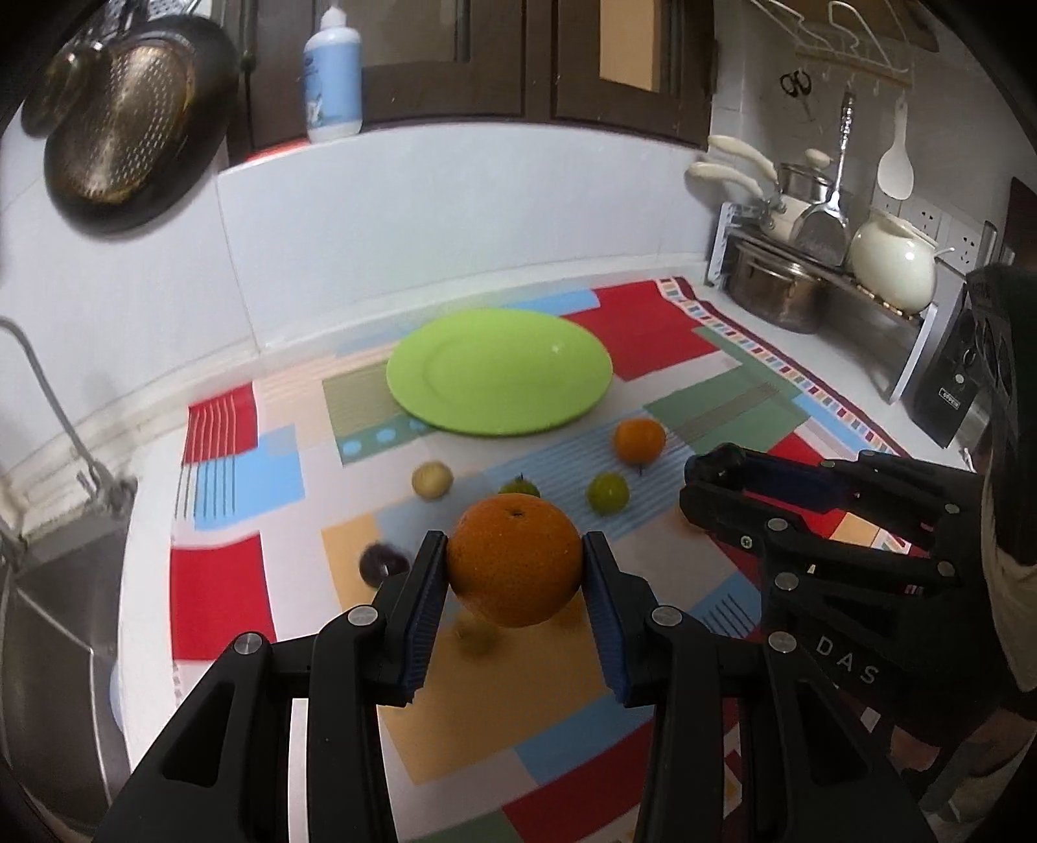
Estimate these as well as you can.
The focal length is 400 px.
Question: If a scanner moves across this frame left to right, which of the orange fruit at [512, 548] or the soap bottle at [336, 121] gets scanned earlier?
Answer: the soap bottle

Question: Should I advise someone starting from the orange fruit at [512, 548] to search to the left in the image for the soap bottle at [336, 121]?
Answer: yes

